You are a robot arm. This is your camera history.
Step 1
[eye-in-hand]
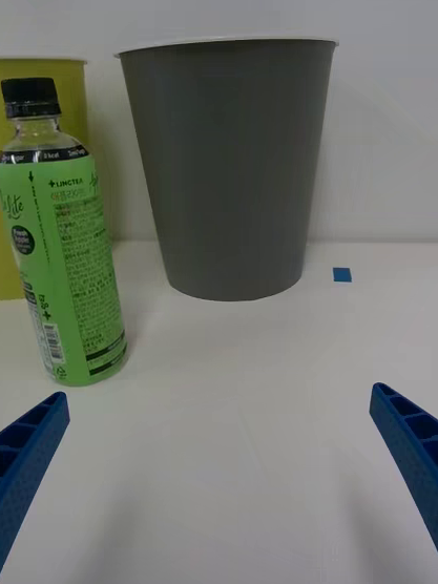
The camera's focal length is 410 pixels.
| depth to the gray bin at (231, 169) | 0.351 m |
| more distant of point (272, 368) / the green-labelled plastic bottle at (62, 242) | Point (272, 368) |
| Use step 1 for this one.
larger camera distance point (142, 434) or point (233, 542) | Point (142, 434) |
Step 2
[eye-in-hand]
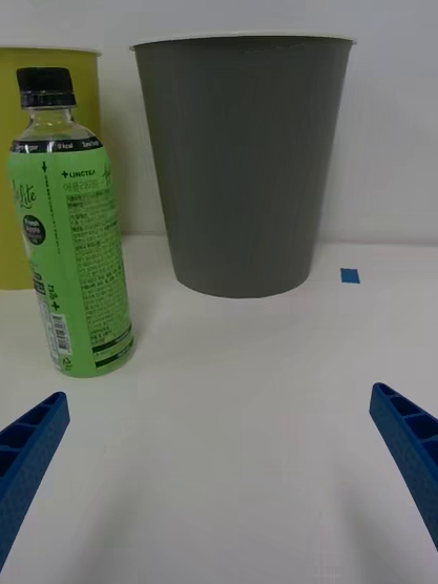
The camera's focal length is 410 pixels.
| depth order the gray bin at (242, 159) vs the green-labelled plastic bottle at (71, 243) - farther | The gray bin |
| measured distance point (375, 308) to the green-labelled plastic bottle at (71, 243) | 0.283 m |
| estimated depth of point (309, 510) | 0.211 m |
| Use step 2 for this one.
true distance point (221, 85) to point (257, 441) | 0.261 m |
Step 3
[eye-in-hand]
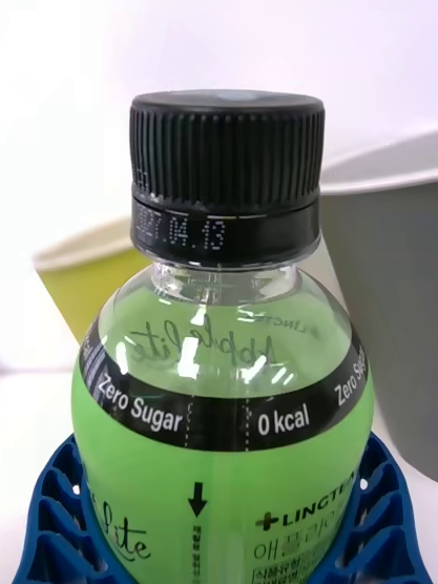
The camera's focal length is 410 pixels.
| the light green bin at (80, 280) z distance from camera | 0.316 m |
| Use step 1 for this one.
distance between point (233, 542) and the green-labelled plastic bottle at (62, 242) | 0.193 m |
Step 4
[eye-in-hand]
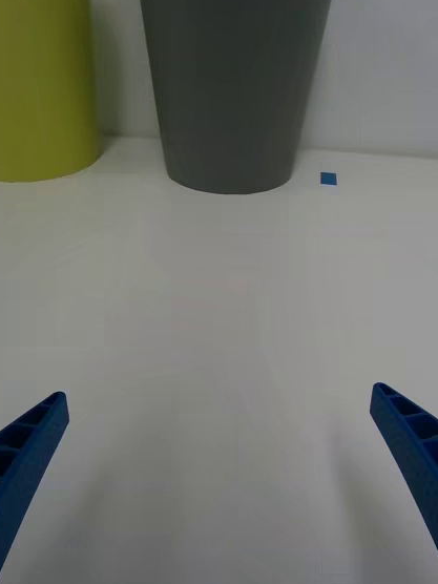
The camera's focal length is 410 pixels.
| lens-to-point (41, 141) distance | 0.451 m |
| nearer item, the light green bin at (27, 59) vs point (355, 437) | Point (355, 437) |
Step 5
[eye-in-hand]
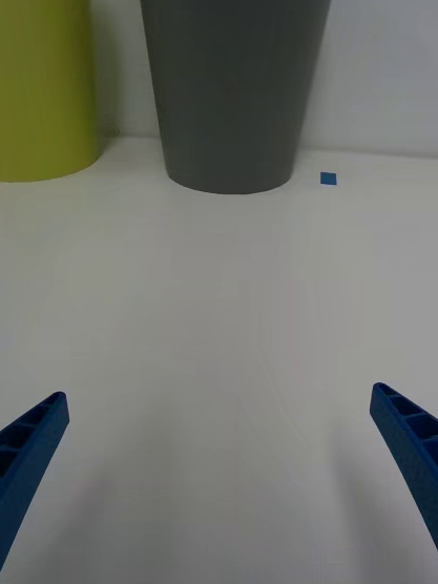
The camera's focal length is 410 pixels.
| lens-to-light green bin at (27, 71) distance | 0.404 m |
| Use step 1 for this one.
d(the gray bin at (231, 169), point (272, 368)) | 0.170 m |
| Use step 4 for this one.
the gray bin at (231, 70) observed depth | 0.370 m |
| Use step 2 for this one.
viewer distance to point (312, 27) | 0.448 m |
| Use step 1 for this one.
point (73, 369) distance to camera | 0.300 m |
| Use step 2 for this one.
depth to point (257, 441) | 0.251 m |
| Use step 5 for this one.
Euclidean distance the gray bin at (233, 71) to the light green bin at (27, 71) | 0.209 m |
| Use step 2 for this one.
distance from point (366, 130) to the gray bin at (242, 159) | 0.230 m |
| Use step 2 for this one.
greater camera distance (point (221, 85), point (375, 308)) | Point (375, 308) |
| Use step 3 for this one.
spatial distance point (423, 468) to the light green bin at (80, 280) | 0.300 m |
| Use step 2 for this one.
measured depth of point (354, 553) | 0.191 m |
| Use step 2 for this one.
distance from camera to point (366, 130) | 0.490 m |
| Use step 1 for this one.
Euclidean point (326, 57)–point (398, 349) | 0.251 m |
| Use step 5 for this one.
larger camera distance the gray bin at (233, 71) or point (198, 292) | The gray bin at (233, 71) |
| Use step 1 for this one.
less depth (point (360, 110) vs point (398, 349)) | Point (398, 349) |
